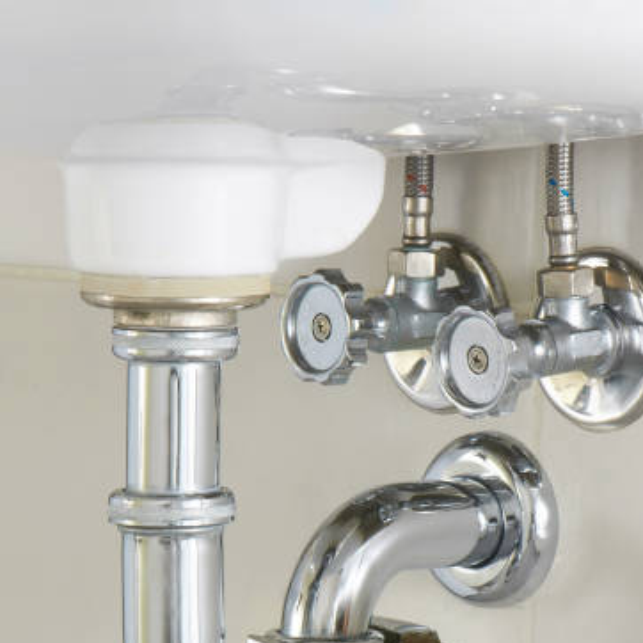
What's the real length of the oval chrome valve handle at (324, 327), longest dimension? 4 centimeters.
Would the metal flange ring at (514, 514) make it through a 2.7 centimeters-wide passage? No.
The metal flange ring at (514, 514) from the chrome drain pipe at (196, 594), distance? 16 centimeters.
